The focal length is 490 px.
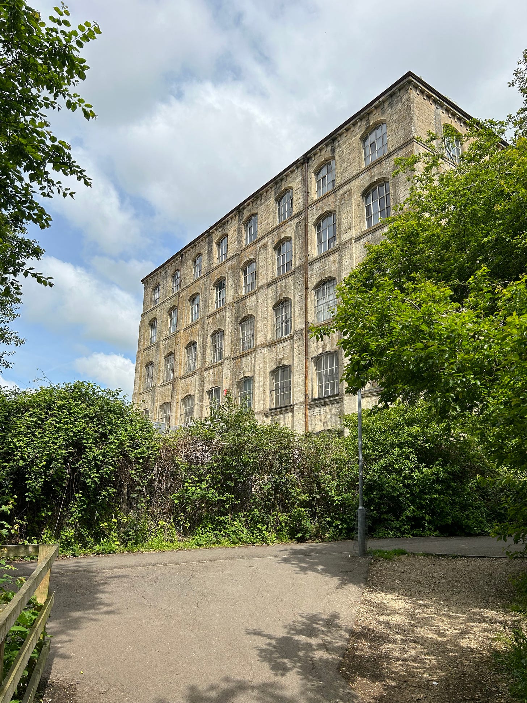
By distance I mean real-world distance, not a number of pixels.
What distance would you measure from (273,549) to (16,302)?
9.87 m

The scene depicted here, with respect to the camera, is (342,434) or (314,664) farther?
(342,434)

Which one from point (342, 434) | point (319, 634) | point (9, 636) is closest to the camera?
point (9, 636)

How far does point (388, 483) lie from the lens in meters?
15.3

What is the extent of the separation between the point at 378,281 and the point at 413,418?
7390 mm

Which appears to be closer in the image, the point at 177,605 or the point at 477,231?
the point at 177,605

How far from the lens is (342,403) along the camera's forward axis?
74.1 ft

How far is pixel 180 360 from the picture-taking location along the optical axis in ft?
122

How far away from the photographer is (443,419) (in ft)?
23.3

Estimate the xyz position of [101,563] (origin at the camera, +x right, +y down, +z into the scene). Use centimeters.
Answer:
(-333, 435, 1016)

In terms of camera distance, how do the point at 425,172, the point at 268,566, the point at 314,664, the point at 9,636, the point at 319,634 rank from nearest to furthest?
the point at 9,636
the point at 314,664
the point at 319,634
the point at 268,566
the point at 425,172

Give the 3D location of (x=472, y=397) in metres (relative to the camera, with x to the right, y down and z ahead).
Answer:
(2.57, 0.57, 6.09)

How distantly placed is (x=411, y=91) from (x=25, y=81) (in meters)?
20.6

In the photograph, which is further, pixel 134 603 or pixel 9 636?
pixel 134 603

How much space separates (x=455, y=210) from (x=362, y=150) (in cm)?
1474

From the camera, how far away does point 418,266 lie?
1234 centimetres

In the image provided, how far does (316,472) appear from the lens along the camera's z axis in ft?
49.6

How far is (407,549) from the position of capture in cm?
1210

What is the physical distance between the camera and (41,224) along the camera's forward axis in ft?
25.8

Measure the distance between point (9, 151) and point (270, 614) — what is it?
294 inches

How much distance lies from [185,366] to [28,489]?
2553cm

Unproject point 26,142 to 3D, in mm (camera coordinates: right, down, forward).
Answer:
(-3250, -2865, 6773)

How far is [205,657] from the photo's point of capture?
5113mm
